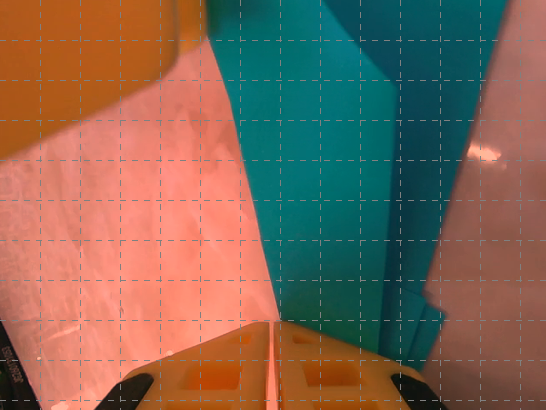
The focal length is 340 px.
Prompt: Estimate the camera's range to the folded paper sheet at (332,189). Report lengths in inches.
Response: 3.1

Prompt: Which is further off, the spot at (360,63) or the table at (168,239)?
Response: table at (168,239)

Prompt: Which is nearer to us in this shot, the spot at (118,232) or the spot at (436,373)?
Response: spot at (436,373)

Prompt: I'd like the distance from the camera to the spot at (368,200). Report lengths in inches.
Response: 2.9

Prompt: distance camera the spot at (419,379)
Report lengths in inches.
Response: 2.4

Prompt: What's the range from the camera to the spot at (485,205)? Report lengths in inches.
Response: 2.4

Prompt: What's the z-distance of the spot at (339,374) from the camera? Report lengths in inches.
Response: 2.8

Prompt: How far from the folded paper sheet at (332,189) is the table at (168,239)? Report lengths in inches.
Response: 2.8

